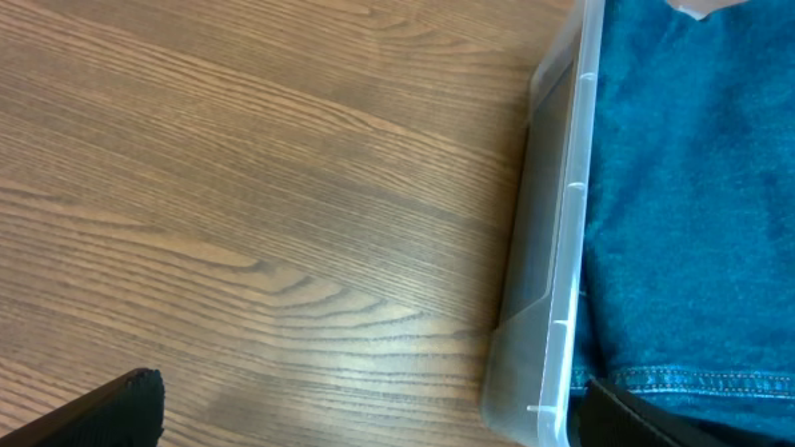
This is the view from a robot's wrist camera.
Quick check: fingertips to the blue cloth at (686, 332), along the approach axis, how far (millimeters)? No need to be exact. Just the number. 126
Find the left/right offset of the blue cloth relative to the tips of the gripper. Use millimeters. No need to be exact. Just the number. Count right as positive. 181
